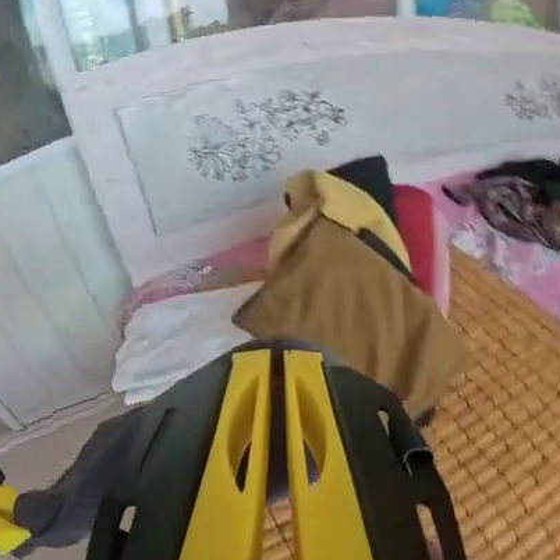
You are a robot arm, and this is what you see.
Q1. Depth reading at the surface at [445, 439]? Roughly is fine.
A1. 22 in

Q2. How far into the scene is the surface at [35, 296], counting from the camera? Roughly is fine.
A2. 43 in

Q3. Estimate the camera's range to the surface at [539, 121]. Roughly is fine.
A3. 53 in

